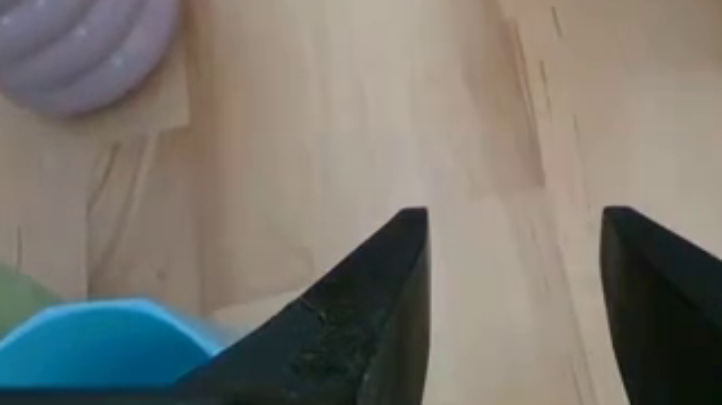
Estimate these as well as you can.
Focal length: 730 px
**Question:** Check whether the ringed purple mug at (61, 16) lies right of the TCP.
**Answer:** no

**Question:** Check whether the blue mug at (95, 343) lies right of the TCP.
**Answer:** no

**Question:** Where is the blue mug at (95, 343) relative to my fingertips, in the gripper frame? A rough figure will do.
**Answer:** left 11 cm / down 7 cm / forward 6 cm

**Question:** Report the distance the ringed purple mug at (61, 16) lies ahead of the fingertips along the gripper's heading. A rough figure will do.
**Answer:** 15 cm

